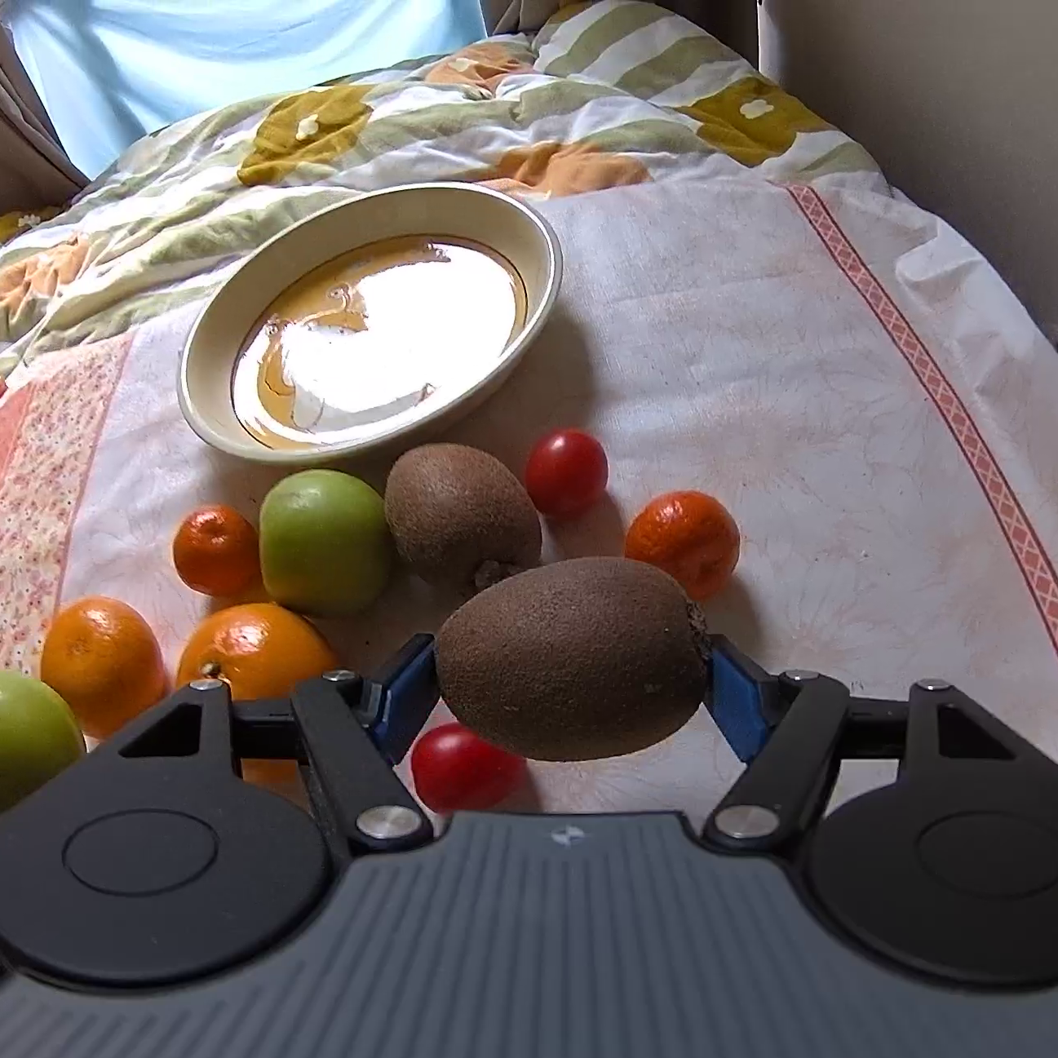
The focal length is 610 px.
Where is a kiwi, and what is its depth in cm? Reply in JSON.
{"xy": [572, 661], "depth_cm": 11.5}
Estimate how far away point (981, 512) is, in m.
0.218
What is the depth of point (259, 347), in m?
0.298
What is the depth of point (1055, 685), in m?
0.175
